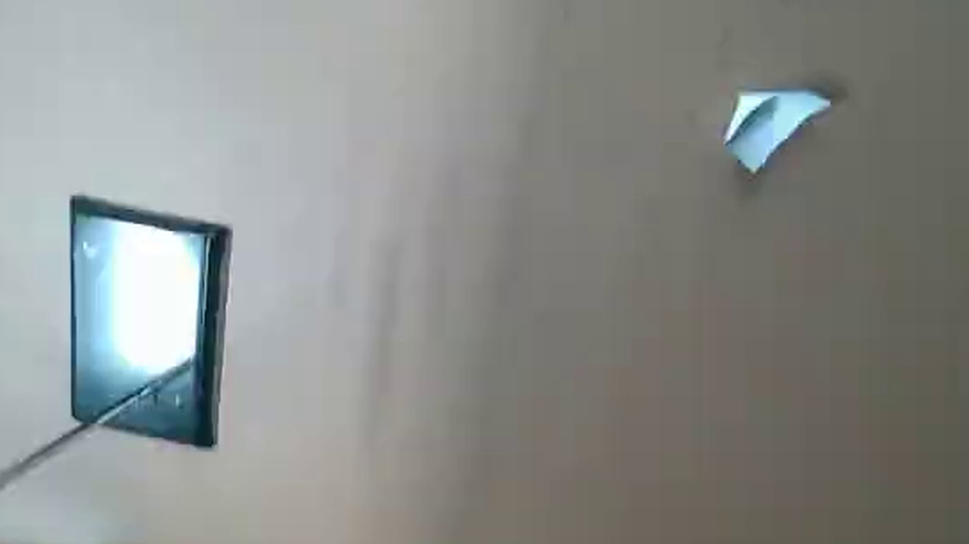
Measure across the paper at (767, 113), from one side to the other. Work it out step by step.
Physical size ≈ 4.5 cm
Edge pixels: (749, 92), (788, 136)
Apparent size = √((788 − 749)² + (136 − 92)²) = 59 px
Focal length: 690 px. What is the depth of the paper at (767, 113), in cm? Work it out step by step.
Distance = focal length × physical size ÷ apparent size = 690 × 4.5 ÷ 59 = 52.6 cm
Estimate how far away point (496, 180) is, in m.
0.543
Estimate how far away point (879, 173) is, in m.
0.517
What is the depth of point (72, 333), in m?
0.599
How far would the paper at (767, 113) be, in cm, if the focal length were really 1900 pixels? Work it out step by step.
Distance = focal length × physical size ÷ apparent size = 1900 × 4.5 ÷ 59 = 144.9 cm
